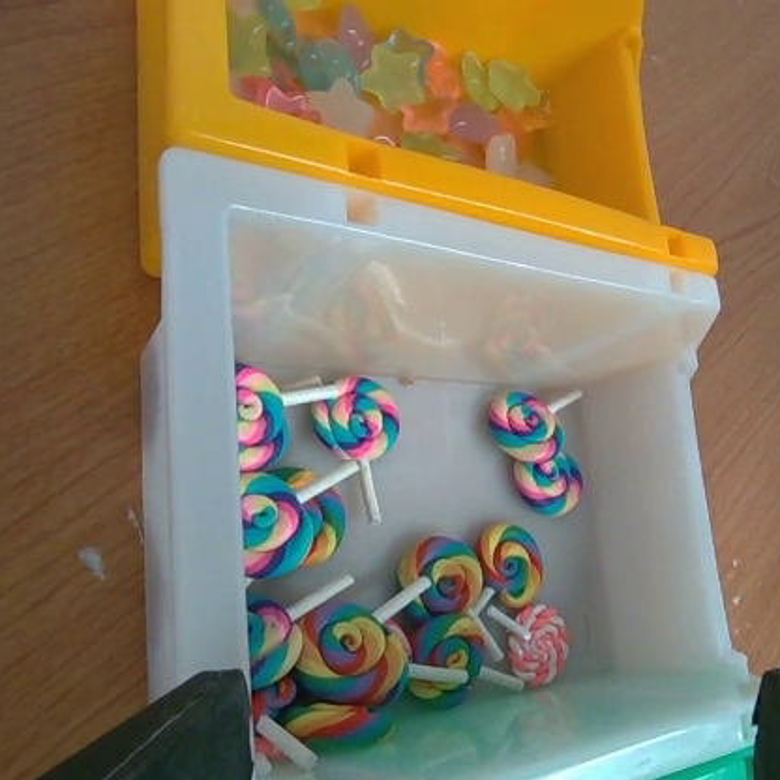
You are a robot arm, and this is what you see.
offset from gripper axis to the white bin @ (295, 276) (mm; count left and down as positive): [43, -41]
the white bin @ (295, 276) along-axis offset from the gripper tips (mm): 80
